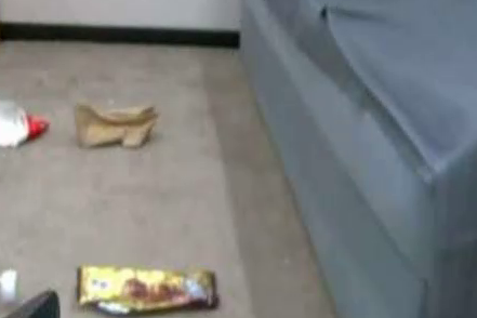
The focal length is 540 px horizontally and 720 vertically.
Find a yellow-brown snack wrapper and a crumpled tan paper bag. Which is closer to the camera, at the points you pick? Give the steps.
Yellow-brown snack wrapper: pixel (147, 290), depth: about 77.5 cm
Crumpled tan paper bag: pixel (115, 126), depth: about 119.5 cm
Compare the depths: 77.5 < 119.5
Answer: yellow-brown snack wrapper
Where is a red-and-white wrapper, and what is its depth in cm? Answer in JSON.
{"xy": [4, 122], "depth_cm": 116.5}
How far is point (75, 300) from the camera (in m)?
0.772
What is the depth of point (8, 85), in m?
1.453
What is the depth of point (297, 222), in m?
0.984
